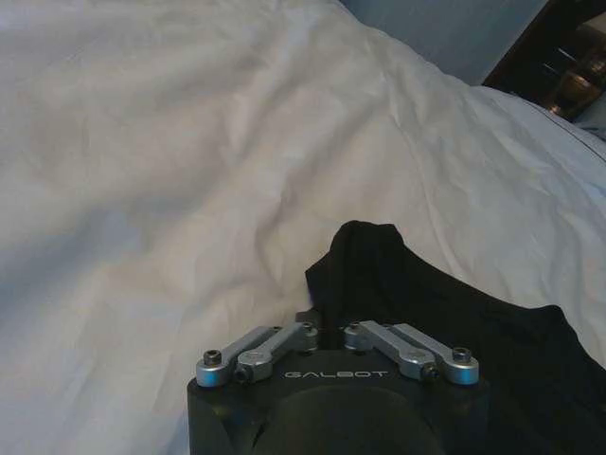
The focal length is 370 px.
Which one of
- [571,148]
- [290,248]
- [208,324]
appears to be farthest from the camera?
[571,148]

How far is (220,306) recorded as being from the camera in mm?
191

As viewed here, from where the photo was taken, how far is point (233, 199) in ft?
0.884

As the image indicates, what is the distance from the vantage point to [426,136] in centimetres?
58.0

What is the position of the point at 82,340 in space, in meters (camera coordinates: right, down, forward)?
(-0.092, 0.045, 0.154)

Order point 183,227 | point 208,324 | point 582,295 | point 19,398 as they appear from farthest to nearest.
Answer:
1. point 582,295
2. point 183,227
3. point 208,324
4. point 19,398

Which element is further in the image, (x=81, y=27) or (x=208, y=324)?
(x=81, y=27)

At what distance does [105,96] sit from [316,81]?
31.5cm

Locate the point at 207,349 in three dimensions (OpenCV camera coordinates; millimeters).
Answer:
(-44, 54, 172)

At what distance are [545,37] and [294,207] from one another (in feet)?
11.586

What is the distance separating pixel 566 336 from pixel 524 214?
0.249 meters

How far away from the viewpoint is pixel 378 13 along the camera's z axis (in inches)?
116.13

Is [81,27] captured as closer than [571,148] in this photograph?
Yes

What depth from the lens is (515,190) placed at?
59.6 cm

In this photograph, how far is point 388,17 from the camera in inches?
116.69

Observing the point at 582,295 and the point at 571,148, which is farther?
the point at 571,148

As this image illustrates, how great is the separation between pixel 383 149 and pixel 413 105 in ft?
0.966

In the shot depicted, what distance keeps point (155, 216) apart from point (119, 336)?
0.258 ft

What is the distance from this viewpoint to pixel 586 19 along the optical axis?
2.674m

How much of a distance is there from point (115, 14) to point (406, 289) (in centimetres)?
36.1

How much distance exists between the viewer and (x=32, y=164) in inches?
7.46

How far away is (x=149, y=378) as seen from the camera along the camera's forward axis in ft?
0.505

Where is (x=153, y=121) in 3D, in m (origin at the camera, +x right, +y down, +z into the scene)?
(-0.113, -0.083, 0.279)
